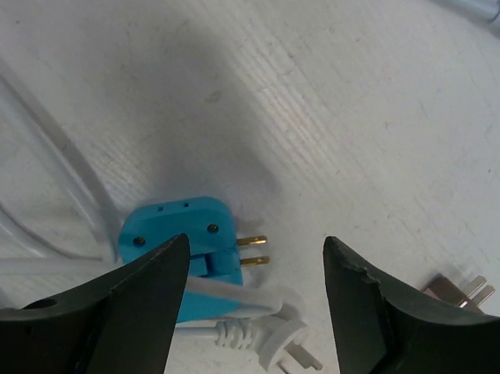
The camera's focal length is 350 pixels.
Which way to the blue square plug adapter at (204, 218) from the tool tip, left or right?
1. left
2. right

1.

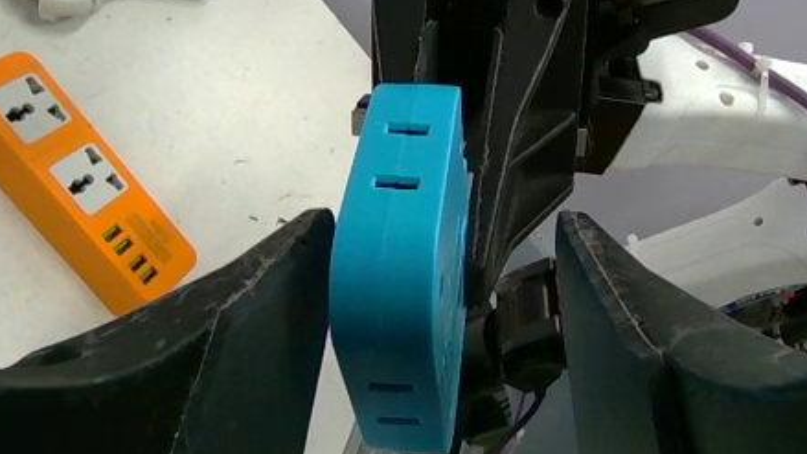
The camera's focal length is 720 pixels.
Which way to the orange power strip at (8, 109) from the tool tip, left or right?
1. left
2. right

1.

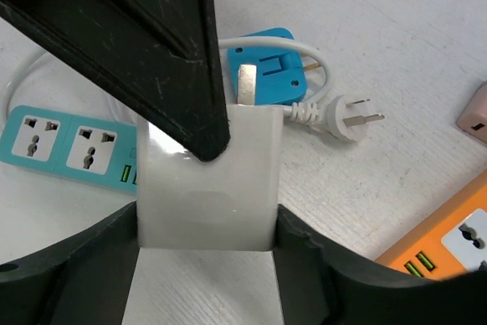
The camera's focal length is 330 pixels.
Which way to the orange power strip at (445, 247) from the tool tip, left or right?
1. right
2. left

1.

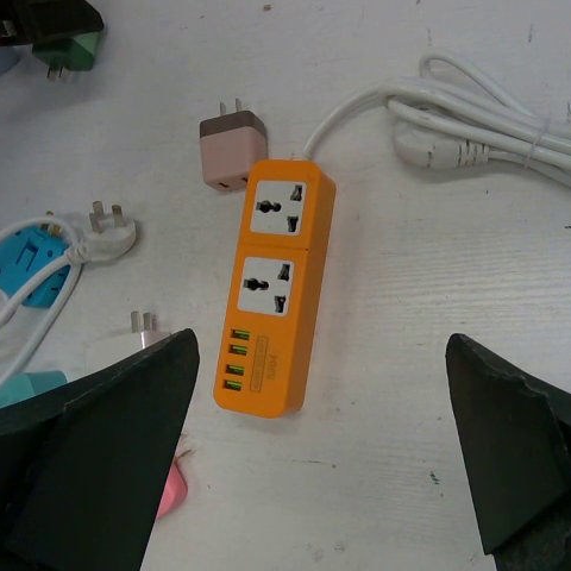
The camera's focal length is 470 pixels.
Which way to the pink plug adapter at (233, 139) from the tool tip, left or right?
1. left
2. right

1.

